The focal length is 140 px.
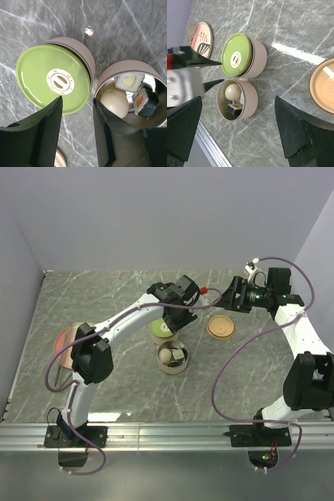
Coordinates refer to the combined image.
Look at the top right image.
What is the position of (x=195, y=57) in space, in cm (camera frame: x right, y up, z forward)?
(-9.1, 4.4, 22.1)

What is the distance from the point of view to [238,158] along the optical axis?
43.6cm

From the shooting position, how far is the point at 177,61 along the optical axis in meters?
0.139

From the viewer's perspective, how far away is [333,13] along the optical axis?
0.281m

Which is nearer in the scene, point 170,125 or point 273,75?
point 170,125

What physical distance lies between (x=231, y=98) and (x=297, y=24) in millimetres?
264

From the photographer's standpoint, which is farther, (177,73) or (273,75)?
(273,75)

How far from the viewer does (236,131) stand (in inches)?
17.64

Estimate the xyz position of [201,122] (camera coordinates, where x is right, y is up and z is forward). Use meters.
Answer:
(-0.215, -0.171, 0.592)

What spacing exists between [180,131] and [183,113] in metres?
0.013

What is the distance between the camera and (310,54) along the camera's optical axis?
306mm

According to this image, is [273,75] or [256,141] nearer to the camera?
[273,75]

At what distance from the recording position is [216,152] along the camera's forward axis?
510 mm

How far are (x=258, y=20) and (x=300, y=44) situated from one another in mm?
157

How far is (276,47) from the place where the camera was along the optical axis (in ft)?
1.191

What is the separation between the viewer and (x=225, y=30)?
507mm

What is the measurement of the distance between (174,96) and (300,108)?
26.4 cm
